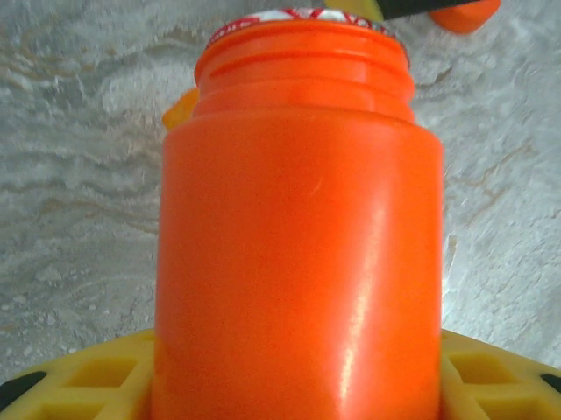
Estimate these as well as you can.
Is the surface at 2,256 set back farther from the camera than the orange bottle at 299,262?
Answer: Yep.
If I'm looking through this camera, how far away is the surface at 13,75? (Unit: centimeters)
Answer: It's roughly 17.9 cm from the lens.
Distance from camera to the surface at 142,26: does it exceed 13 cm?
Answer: Yep.
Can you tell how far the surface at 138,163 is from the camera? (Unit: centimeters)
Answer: It's 18.4 cm away.
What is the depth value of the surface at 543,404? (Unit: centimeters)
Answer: Roughly 5.4 cm.
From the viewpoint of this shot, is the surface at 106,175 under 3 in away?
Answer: Nope.
